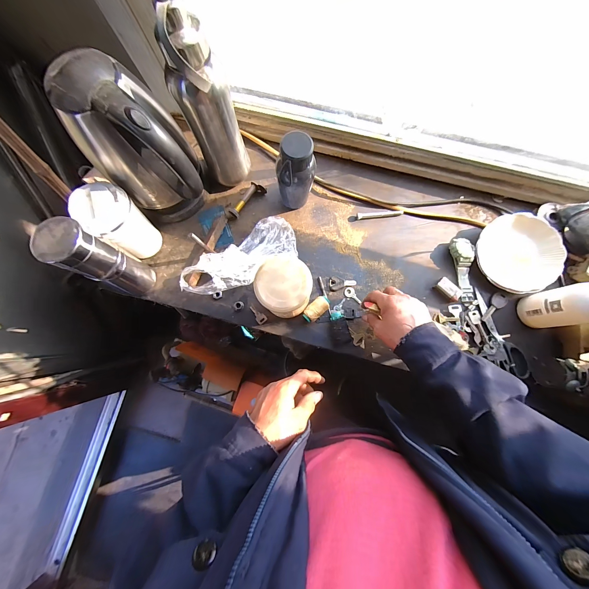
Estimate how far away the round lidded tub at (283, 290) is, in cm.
43.7
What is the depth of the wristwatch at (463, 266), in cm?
48.9
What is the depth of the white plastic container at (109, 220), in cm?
44.4
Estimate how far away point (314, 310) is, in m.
0.462
